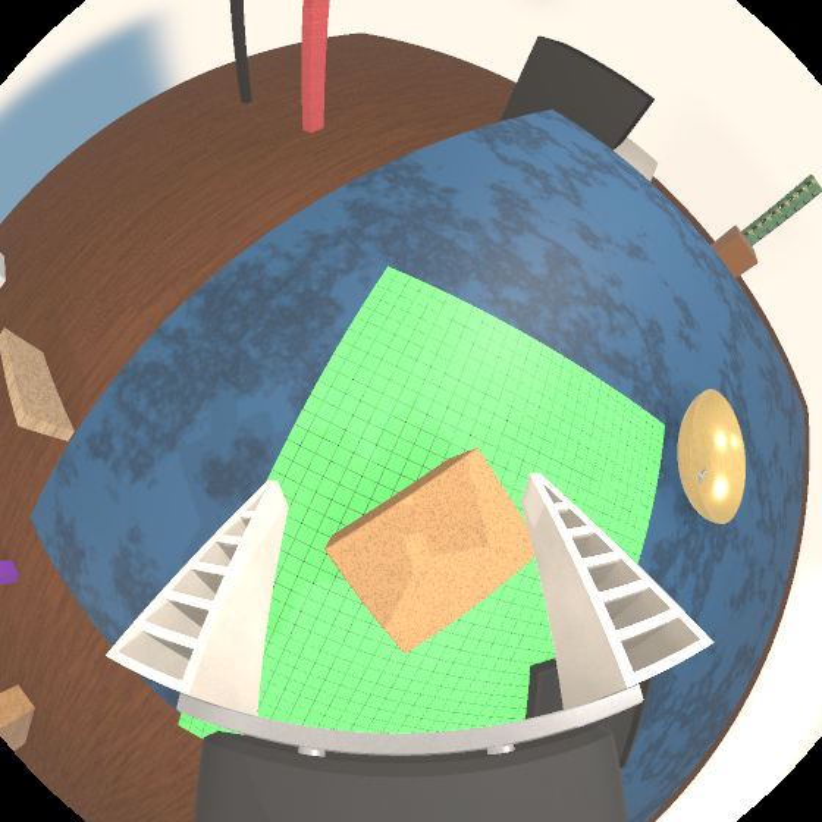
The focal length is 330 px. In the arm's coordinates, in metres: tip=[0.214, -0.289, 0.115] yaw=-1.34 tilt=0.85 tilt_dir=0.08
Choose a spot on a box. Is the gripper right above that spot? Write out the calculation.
Box: at (433, 549)
Where the gripper would land, going straight down: (379, 494)
Error right in the picture ≈ 0.023 m
Error up in the picture ≈ -0.031 m
Picture right, in the arm's axes = (cos(yaw), sin(yaw)) = (cos(-1.34), sin(-1.34)) = (0.229, -0.973)
Picture up, in the arm's axes = (-sin(yaw), cos(yaw)) = (0.973, 0.229)
Move = error right · picture right + error up · picture up = 0.023 · (0.229, -0.973) + (-0.031) · (0.973, 0.229) = (-0.025, -0.029) m
Target = tip + move = (0.214, -0.289) + (-0.025, -0.029) = (0.189, -0.318) m
Distance to move = √((-0.025)² + (-0.029)²) = 0.038 m
Lined up (within 0.02 m)? 0.038 ≥ 0.02, so no
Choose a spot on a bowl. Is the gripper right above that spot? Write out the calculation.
Bowl: at (714, 457)
Where the gripper would land, going straight down: (379, 494)
Error right in the picture ≈ 0.419 m
Error up in the picture ≈ 0.001 m
Picture right, in the arm's axes = (cos(yaw), sin(yaw)) = (cos(-1.34), sin(-1.34)) = (0.229, -0.973)
Picture up, in the arm's axes = (-sin(yaw), cos(yaw)) = (0.973, 0.229)
Move = error right · picture right + error up · picture up = 0.419 · (0.229, -0.973) + 0.001 · (0.973, 0.229) = (0.097, -0.407) m
Target = tip + move = (0.214, -0.289) + (0.097, -0.407) = (0.311, -0.696) m
Distance to move = √(0.097² + (-0.407)²) = 0.418 m
Lined up (within 0.02 m)? 0.418 ≥ 0.02, so no
